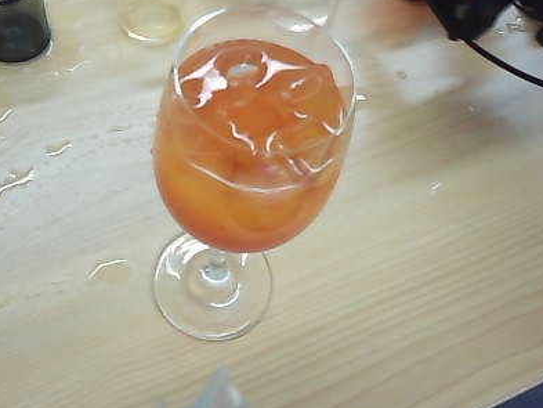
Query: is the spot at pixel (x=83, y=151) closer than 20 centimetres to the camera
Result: no
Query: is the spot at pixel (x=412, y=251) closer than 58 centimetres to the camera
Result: yes
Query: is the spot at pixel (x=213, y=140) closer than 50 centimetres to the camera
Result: yes
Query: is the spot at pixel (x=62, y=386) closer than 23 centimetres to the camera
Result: no
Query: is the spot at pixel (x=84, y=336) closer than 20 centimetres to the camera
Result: no
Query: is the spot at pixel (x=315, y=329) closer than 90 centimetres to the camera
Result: yes
